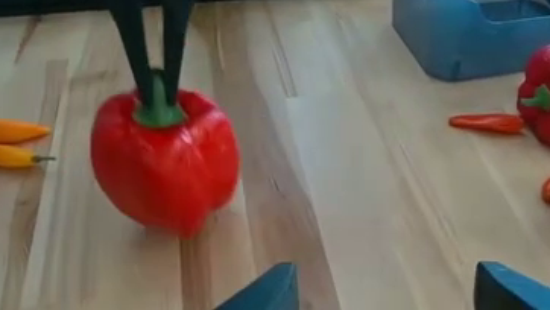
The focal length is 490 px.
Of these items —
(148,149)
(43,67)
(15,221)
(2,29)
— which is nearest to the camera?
(148,149)

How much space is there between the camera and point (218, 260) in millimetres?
305

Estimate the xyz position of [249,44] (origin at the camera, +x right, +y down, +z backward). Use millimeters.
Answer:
(-21, -102, -480)

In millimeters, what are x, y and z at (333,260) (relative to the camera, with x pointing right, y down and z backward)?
(36, 65, -299)

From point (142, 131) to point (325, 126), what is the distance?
0.530 feet

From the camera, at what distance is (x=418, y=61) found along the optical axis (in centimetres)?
45.0

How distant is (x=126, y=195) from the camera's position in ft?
0.92

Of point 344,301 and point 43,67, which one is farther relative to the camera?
point 43,67

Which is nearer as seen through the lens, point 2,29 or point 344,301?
point 344,301

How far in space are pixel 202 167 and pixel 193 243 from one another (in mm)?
61

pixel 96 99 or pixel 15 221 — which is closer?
pixel 15 221

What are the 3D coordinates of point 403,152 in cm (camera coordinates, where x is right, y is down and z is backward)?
(9.7, -0.2, -36.5)

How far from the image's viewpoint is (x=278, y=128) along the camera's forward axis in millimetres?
391

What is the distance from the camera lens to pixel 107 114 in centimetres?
27.9

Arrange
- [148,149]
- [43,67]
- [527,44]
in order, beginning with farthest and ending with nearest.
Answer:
1. [43,67]
2. [527,44]
3. [148,149]

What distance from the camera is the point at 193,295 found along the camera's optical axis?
288mm

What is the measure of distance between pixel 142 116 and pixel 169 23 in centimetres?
5.0

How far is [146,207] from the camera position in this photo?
0.28 metres

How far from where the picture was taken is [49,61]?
1.536 ft

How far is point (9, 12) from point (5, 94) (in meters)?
0.13

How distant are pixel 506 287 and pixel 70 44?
0.48 m

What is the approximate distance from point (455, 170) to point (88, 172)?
0.854ft

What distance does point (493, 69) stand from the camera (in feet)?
1.39
